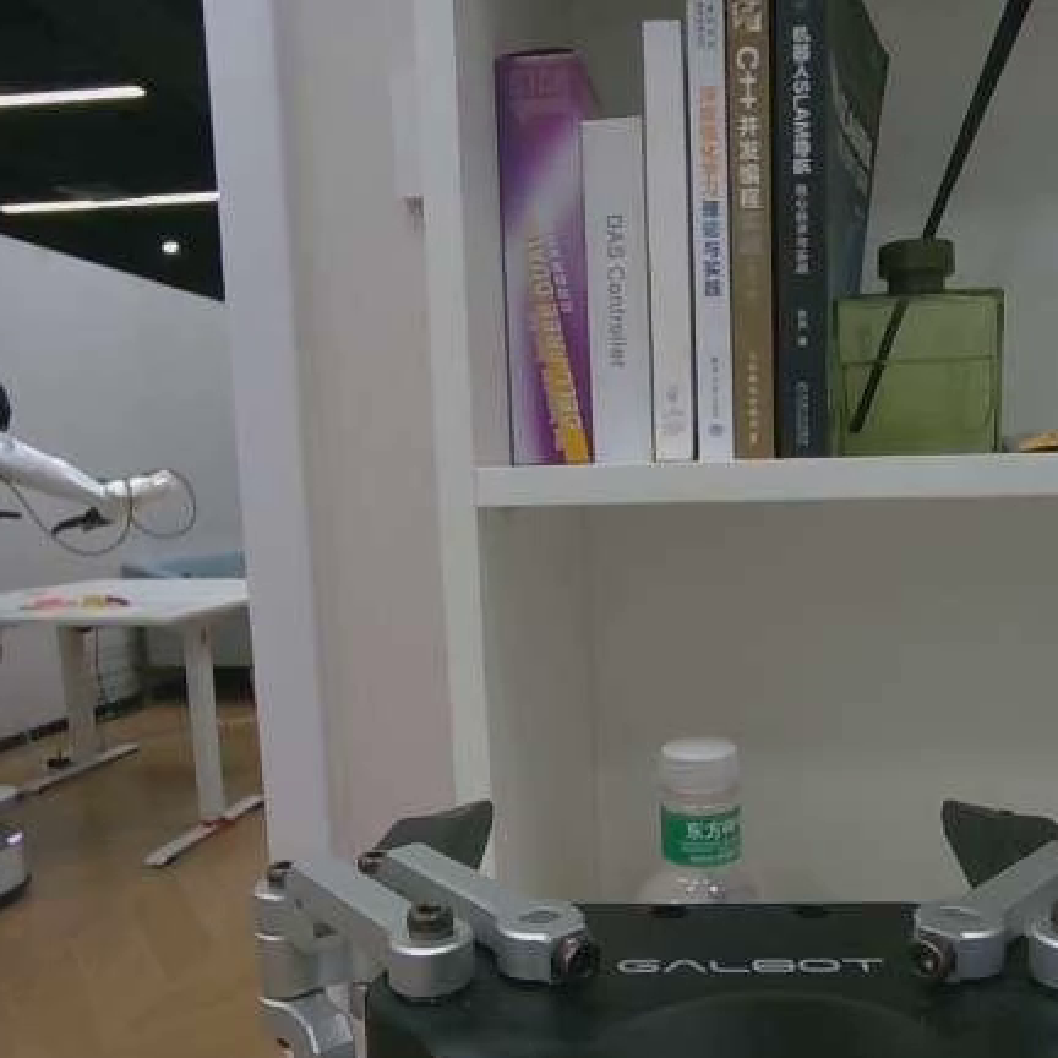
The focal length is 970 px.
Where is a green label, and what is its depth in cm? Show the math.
Position in the image: (696, 841)
Endpoints: (662, 837), (738, 837)
Span in the image = 738 - 662 = 76 px
True span: about 3.8 cm
Depth = focal length * true span / span in the image = 970 * 3.8 / 76 = 48.5 cm
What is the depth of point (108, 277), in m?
4.22
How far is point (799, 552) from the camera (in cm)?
65.9
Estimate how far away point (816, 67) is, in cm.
44.8
